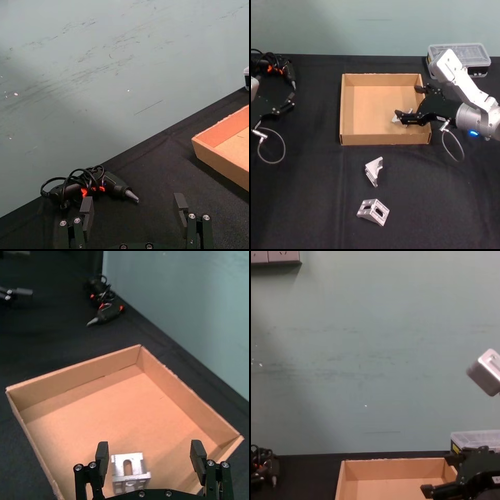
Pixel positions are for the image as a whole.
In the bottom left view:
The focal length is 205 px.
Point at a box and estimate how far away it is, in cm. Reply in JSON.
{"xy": [88, 407], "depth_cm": 27.5}
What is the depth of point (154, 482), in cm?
22.5
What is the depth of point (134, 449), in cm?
24.8
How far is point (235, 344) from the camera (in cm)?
62.0
